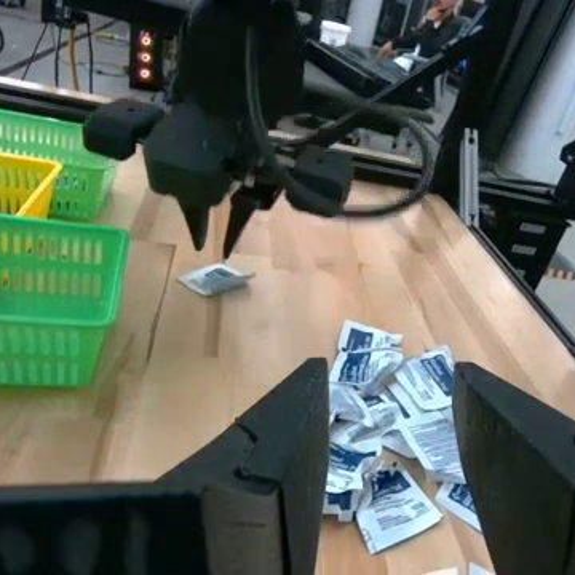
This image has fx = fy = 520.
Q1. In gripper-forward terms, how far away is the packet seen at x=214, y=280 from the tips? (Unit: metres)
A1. 0.331 metres.

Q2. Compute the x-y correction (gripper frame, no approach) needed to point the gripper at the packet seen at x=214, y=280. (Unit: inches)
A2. Left: 5.1 inches, down: 3.5 inches.

